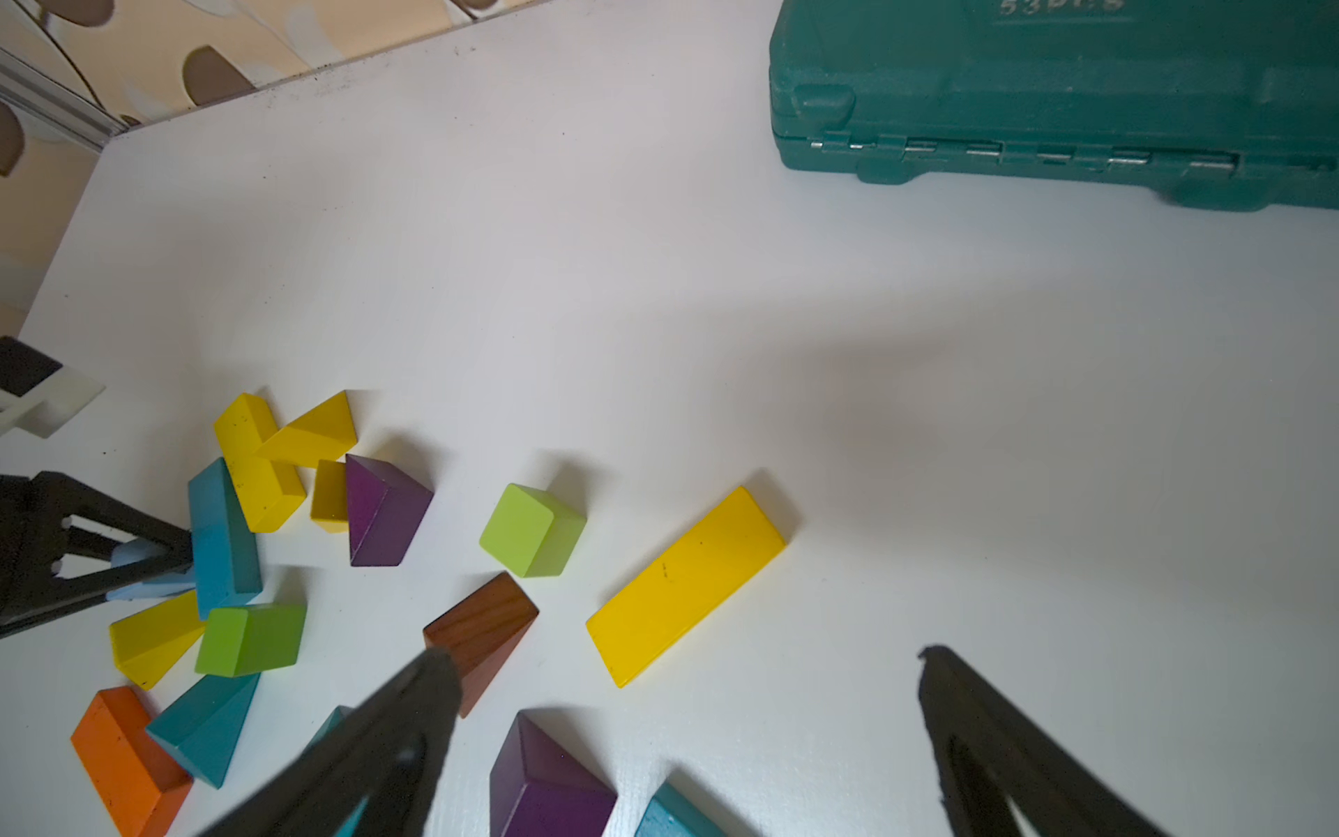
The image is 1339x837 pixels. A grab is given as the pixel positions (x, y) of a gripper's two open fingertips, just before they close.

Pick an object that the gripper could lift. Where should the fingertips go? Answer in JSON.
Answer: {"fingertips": [[393, 432], [421, 576]]}

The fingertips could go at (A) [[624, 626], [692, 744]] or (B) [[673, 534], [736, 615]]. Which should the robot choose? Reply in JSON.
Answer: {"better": "B", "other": "finger_hits_object"}

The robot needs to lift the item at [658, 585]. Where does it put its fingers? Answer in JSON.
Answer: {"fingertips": [[656, 534], [725, 640]]}

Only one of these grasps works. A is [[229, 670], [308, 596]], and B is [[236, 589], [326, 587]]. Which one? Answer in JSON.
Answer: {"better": "A", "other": "blocked"}

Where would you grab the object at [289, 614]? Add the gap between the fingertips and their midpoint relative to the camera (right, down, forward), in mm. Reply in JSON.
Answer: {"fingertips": [[246, 686], [269, 585]], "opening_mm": 49, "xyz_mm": [-240, 119, 266]}

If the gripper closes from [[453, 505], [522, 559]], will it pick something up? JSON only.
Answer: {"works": false, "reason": "finger_hits_object"}

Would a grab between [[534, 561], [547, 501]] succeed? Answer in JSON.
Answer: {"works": false, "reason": "too_narrow"}

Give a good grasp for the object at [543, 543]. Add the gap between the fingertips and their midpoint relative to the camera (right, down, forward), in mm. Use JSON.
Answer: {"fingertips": [[527, 596], [553, 470]], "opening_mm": 57, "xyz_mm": [-69, 56, 234]}

